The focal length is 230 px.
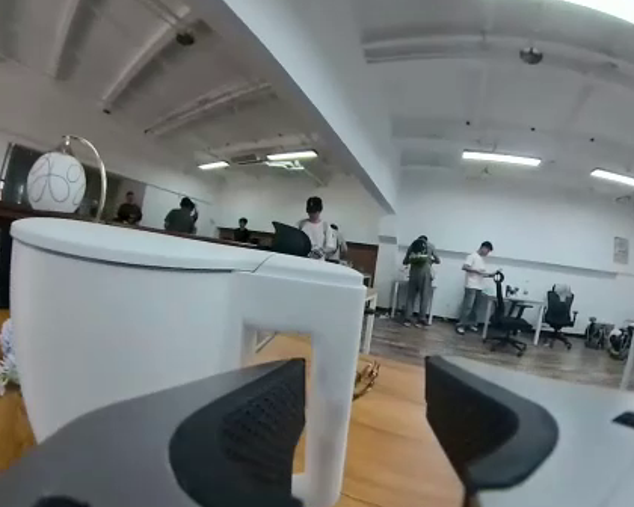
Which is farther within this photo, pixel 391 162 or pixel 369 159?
pixel 391 162

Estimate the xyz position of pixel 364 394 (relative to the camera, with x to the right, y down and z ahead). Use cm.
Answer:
(8.1, 26.9, 38.5)

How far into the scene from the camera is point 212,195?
6475 millimetres

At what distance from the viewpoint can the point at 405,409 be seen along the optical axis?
1.095ft

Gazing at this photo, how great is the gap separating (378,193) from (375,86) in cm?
164.0

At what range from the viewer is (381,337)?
3.072 meters

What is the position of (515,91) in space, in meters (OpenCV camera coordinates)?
(2.420, -2.120, 1.824)

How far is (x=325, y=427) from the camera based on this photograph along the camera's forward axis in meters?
0.108

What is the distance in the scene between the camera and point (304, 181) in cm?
544.3

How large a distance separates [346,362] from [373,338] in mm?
3176

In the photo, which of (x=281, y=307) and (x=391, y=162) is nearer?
(x=281, y=307)

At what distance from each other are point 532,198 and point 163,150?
857.3 cm

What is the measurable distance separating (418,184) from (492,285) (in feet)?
8.397

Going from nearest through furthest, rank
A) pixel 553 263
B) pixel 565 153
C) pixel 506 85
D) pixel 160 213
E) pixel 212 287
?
1. pixel 212 287
2. pixel 506 85
3. pixel 565 153
4. pixel 553 263
5. pixel 160 213

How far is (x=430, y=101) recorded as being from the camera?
103.50 inches

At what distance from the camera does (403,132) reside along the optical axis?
350.7 centimetres

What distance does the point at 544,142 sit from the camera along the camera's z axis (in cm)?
237.2

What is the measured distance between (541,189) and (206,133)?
293.22 inches

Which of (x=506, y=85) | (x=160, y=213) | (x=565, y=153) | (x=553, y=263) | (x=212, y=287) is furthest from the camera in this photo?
(x=160, y=213)

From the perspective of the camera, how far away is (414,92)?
256.4 cm

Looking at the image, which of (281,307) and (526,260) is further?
(526,260)

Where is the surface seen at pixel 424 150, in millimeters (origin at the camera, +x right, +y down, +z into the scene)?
(1997, -1999, 3773)

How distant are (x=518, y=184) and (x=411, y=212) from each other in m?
2.367
